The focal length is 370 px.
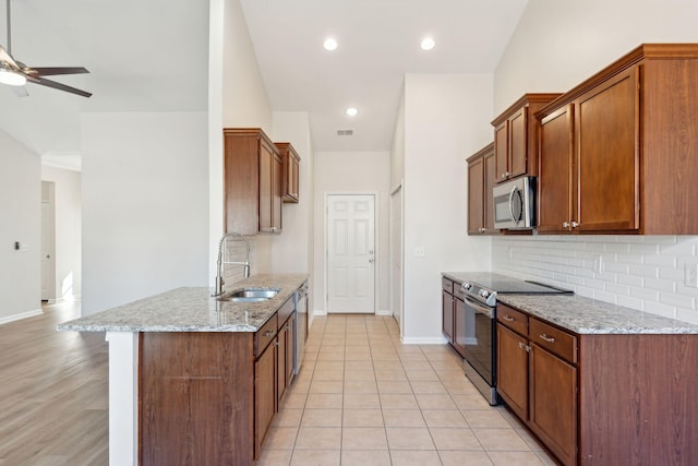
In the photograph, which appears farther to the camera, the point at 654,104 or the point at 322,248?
the point at 322,248

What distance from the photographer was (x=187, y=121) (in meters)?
5.30

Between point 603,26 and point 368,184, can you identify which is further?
point 368,184

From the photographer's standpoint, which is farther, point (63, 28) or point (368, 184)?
point (368, 184)

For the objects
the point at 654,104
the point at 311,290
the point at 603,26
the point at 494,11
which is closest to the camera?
the point at 654,104

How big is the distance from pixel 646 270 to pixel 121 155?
5990 mm

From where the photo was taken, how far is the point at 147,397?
193 centimetres

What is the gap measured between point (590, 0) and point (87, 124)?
6.00 meters

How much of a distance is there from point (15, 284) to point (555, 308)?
24.3ft

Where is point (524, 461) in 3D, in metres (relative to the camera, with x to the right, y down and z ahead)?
(1.06, 1.38, 2.26)

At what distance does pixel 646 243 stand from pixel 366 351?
299 cm

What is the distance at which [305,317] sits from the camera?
415 centimetres

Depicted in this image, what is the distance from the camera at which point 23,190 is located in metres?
5.93

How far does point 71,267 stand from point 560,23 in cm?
912

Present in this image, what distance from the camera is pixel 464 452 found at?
2355mm

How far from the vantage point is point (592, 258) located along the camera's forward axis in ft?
8.87

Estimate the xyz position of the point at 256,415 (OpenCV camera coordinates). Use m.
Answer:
(-0.50, 0.98, 2.01)

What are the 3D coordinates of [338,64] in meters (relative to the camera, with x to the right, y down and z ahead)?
(-0.13, -2.09, 4.64)

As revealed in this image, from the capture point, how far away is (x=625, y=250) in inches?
93.4

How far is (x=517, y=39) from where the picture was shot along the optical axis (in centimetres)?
405

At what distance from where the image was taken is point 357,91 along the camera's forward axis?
511 centimetres

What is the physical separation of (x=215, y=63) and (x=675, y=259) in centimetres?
357

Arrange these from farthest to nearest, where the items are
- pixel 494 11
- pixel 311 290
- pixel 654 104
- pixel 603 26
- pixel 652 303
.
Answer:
pixel 311 290 → pixel 494 11 → pixel 603 26 → pixel 652 303 → pixel 654 104
